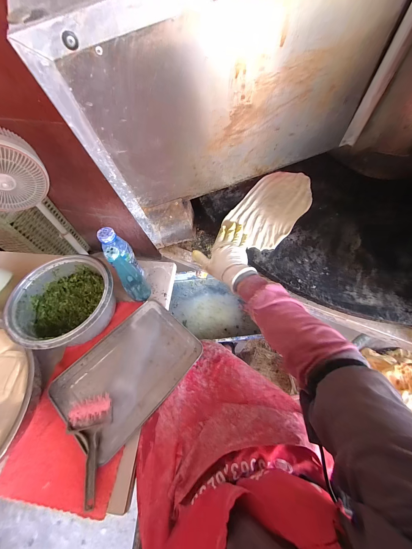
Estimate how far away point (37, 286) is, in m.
0.524
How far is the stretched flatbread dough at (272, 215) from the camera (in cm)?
56.6
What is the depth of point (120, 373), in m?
0.548
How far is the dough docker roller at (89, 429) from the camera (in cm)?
46.4
